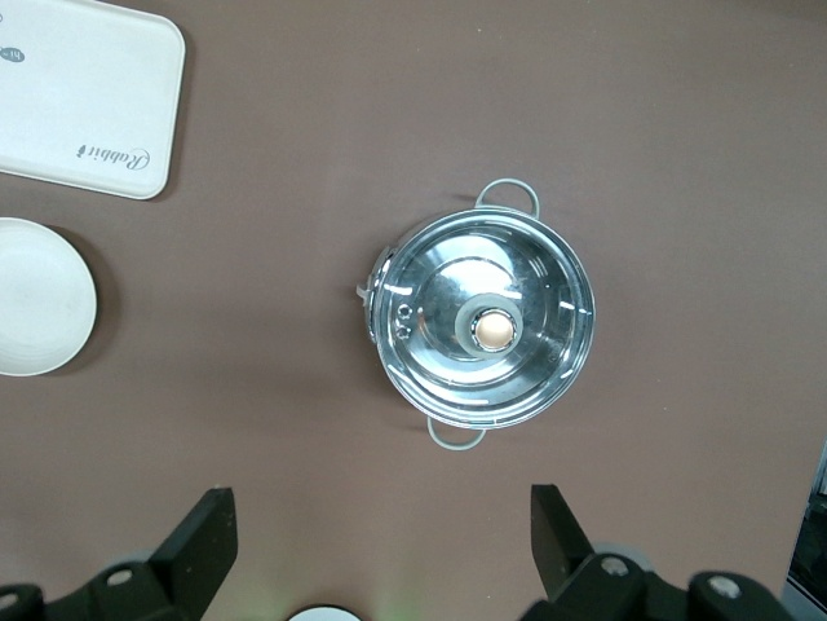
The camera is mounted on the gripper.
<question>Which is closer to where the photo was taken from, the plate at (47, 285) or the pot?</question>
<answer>the pot</answer>
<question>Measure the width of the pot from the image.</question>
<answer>9.5 in</answer>
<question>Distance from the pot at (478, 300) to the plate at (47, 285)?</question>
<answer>21.8 in</answer>
